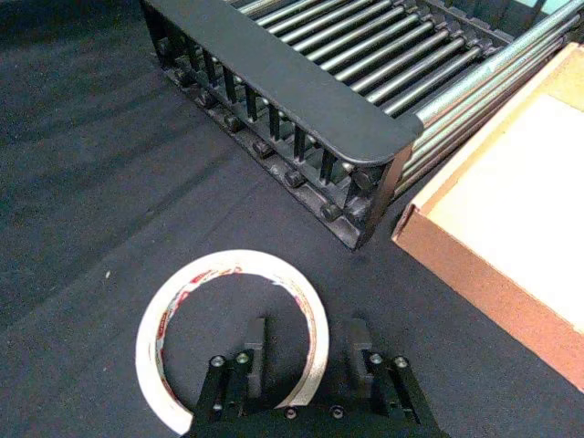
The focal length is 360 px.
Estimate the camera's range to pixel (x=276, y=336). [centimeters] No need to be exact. 18 cm.
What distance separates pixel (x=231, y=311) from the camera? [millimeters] 191 mm.
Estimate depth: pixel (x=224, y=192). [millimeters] 231 mm.
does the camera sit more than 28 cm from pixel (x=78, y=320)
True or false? False.
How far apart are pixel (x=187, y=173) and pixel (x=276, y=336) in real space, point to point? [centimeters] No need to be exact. 12 cm.
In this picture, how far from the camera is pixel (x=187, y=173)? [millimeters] 239 mm.
